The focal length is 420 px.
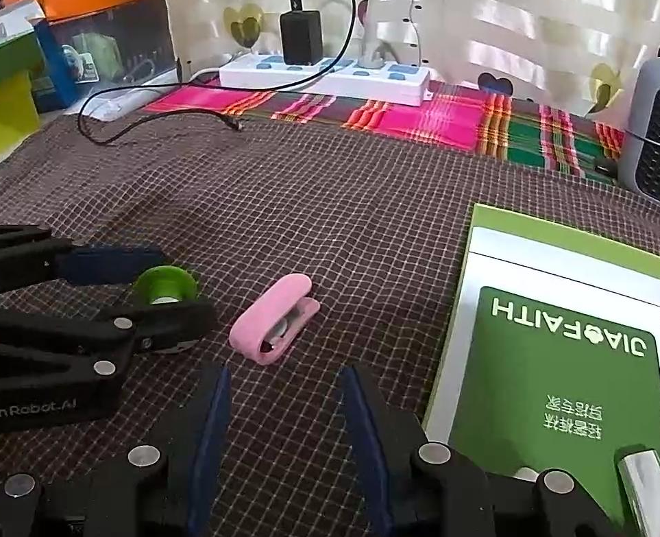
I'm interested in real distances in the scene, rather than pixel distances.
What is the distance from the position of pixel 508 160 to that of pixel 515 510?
33.7 cm

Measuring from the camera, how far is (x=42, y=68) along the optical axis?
17.79 inches

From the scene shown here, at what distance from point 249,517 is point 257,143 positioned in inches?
12.08

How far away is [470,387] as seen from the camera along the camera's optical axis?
179 millimetres

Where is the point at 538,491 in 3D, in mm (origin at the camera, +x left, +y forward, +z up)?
(-43, 68, -44)

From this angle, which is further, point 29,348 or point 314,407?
point 314,407

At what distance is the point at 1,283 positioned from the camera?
14.6cm

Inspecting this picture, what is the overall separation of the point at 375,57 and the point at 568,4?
0.837ft

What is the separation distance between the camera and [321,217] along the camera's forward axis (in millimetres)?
279

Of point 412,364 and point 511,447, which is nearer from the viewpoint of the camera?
point 511,447

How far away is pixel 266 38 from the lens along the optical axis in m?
0.561

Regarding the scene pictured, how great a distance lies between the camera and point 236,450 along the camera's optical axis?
161 millimetres

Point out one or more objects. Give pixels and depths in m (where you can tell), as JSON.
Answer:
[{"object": "white power strip", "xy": [327, 72], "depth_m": 0.449}, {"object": "spool", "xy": [165, 280], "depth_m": 0.200}, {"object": "silver bar", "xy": [657, 521]}, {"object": "stapler", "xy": [275, 318], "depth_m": 0.187}]

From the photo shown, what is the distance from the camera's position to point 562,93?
43.3 centimetres

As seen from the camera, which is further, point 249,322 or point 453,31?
point 453,31

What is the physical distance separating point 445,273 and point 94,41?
0.558 meters

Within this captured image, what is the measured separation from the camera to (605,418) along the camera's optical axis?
161 mm

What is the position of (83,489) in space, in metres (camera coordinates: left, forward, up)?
(0.048, 0.065, -0.045)
